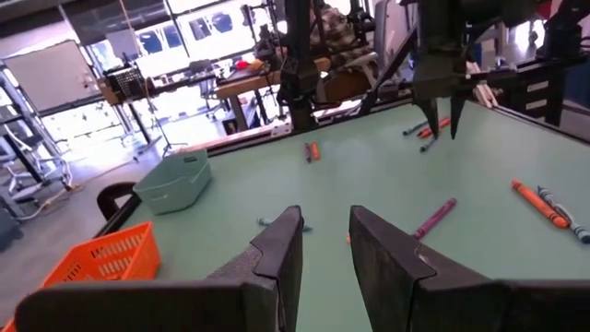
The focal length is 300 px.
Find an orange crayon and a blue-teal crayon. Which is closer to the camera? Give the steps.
Orange crayon: at (525, 192), depth ≈ 34.4 cm
Blue-teal crayon: at (562, 210), depth ≈ 31.0 cm
Compare the depths: 31.0 < 34.4
Closer to the camera: blue-teal crayon
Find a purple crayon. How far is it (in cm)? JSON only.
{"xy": [441, 212], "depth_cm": 36.0}
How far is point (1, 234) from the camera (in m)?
2.376
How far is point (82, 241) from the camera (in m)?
2.153
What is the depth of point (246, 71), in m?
2.122
